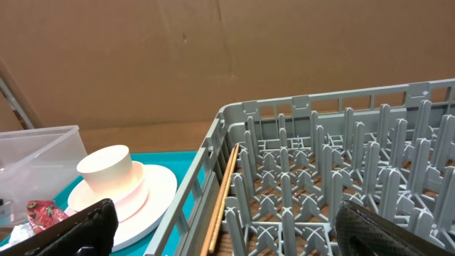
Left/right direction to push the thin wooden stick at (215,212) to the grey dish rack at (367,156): right.
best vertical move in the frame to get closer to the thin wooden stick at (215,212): down
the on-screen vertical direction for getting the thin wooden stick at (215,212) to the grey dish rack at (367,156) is up
